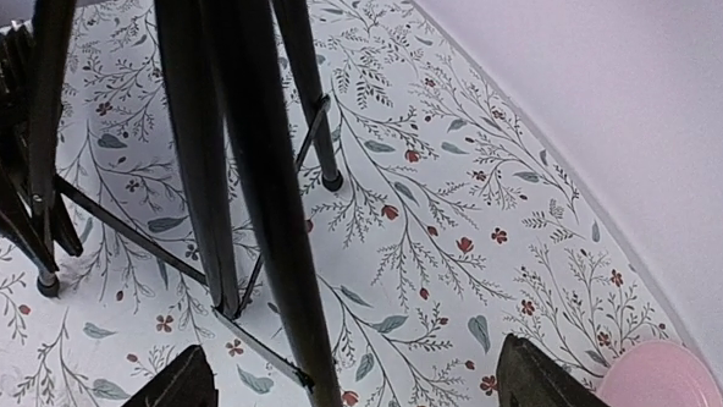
Operator: Would the pink plate at column 658, row 383 sit on the right once the photo is rotated through 180 degrees?
Robot: no
Operator: Would a small pan to the left move the pink plate at column 658, row 383 closer to the edge of the picture?
Robot: yes
